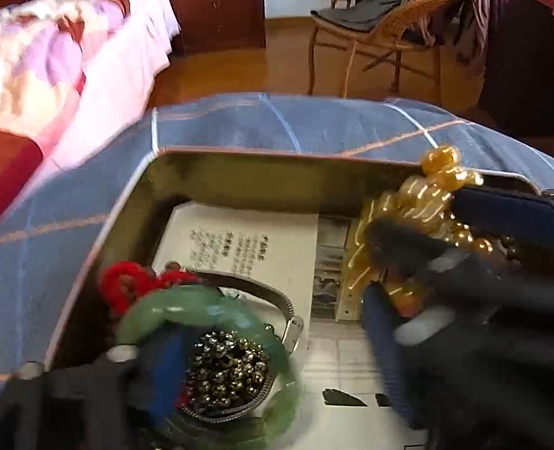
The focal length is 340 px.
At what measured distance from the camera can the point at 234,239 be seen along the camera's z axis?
6.99 inches

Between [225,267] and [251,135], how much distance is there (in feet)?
0.320

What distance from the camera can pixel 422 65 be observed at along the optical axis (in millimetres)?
1204

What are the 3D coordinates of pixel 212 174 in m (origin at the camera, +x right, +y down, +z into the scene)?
(-0.033, -0.026, 0.170)

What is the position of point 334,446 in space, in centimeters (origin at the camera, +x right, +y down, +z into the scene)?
(2.2, 8.7, 11.1)

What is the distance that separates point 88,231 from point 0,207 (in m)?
0.347

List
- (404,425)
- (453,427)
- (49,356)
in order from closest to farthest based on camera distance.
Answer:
(453,427)
(49,356)
(404,425)

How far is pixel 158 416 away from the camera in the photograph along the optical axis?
0.068m

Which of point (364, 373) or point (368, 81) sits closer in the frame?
point (364, 373)

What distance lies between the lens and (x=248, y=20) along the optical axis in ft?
5.441

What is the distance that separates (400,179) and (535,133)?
1603 mm

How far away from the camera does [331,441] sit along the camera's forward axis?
0.112 metres

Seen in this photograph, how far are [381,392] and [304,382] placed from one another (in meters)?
0.033

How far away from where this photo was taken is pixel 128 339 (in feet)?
0.295

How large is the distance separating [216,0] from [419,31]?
3.964 ft

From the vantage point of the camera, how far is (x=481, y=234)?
0.123 meters

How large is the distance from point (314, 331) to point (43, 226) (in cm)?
17.0

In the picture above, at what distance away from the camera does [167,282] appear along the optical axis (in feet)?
0.375

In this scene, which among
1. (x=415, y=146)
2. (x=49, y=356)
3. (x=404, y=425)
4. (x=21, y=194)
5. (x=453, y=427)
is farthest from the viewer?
(x=21, y=194)

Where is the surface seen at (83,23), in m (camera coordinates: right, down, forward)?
(-0.553, -0.554, 0.714)

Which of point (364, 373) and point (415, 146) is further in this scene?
point (415, 146)

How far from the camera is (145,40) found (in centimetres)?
113.7

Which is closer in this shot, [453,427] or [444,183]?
[453,427]
